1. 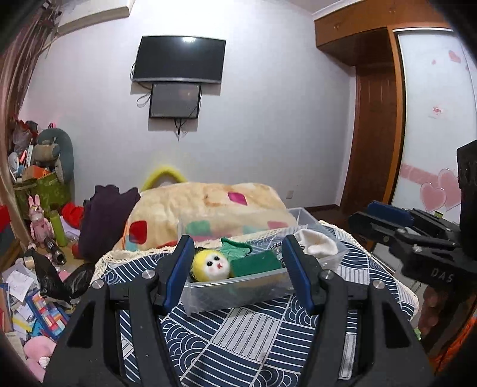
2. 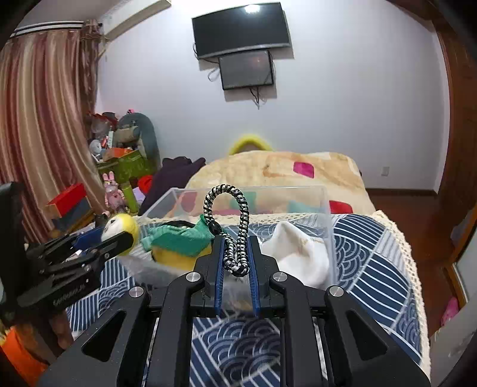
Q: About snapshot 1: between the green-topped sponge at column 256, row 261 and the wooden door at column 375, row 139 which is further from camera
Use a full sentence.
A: Of the pair the green-topped sponge at column 256, row 261 and the wooden door at column 375, row 139, the one farther out is the wooden door.
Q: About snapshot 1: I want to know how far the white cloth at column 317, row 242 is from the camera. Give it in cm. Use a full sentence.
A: The z-distance from the camera to the white cloth at column 317, row 242 is 28.1cm.
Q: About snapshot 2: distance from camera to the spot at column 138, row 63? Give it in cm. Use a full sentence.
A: In camera coordinates, the spot at column 138, row 63 has a depth of 127.7cm.
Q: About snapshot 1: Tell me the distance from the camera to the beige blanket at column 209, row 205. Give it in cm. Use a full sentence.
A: The beige blanket at column 209, row 205 lies at roughly 74.4cm from the camera.
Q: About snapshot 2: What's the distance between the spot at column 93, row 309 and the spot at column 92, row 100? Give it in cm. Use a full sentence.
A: A straight line from the spot at column 93, row 309 to the spot at column 92, row 100 would be 225.2cm long.
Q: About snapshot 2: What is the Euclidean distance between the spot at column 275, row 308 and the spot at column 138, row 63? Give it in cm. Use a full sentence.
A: distance from the spot at column 275, row 308 to the spot at column 138, row 63 is roughly 206.8cm
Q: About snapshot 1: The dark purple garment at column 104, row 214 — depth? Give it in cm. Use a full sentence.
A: The distance from the camera to the dark purple garment at column 104, row 214 is 56.6cm.
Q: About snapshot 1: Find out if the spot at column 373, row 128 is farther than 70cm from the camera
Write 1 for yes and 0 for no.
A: 1
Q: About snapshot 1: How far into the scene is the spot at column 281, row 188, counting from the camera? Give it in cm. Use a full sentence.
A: From where the picture was taken, the spot at column 281, row 188 is about 194.1cm away.
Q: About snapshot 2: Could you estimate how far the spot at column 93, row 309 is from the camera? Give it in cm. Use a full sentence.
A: The spot at column 93, row 309 has a depth from the camera of 19.1cm.
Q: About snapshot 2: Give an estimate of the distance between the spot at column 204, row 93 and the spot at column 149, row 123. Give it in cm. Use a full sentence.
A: The distance of the spot at column 204, row 93 from the spot at column 149, row 123 is about 59.7cm.
